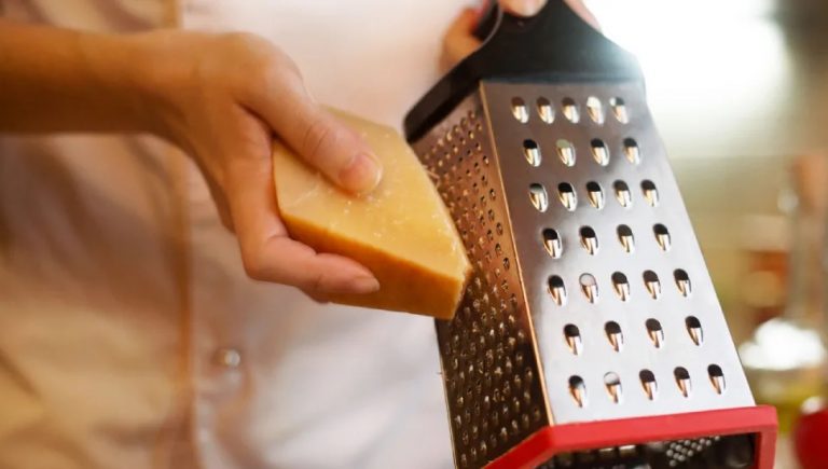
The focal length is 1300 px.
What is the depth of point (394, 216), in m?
0.550
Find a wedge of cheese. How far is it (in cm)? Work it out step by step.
Location: (378, 225)
Endpoints: (277, 143), (460, 297)
Apparent span = sqrt((460 - 277)^2 + (297 - 143)^2) = 239 px
Real span ≈ 10.0 cm
Distance from the camera = focal length * real span / apparent span = 1300 * 10.0 / 239 = 54.4 cm
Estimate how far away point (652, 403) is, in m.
0.493
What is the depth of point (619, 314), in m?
0.519
